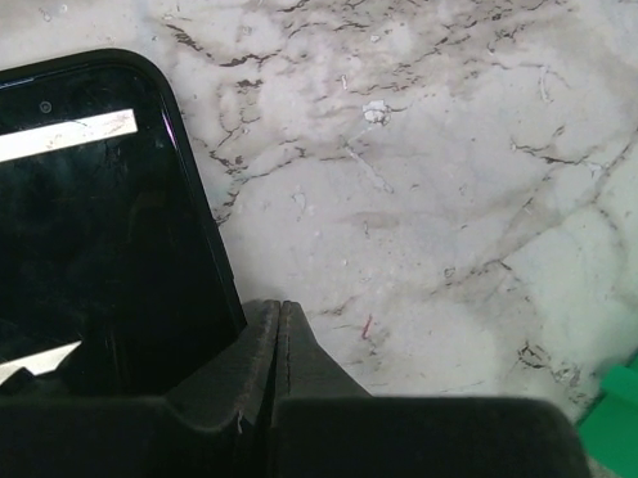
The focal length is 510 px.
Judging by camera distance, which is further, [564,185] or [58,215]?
[564,185]

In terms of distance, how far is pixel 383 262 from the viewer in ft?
0.524

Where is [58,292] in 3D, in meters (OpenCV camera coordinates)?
(-0.069, 0.014, 0.132)

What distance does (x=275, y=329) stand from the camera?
11.9 centimetres

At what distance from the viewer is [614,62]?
17.2 centimetres

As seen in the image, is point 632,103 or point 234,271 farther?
point 632,103

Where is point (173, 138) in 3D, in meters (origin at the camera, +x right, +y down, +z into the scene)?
(-0.040, -0.027, 0.137)

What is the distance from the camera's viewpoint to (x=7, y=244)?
0.127m

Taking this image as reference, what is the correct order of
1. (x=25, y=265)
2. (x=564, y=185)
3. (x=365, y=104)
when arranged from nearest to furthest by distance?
(x=25, y=265)
(x=365, y=104)
(x=564, y=185)

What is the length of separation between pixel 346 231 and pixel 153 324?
0.063m

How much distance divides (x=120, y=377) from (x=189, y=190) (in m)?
0.055

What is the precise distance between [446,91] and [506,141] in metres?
0.026

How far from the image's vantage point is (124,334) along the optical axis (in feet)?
0.451

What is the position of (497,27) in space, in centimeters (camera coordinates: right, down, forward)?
(5.6, -6.6, 16.0)

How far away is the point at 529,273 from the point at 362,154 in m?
0.073

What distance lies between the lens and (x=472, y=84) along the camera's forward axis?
0.160 metres

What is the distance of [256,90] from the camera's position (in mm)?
143

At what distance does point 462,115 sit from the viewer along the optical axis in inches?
6.32

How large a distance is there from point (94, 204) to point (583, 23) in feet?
0.534

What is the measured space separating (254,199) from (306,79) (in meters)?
0.038

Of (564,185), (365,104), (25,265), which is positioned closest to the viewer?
(25,265)

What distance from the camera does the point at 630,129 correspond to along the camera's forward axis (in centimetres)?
17.7

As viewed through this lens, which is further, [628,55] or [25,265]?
[628,55]
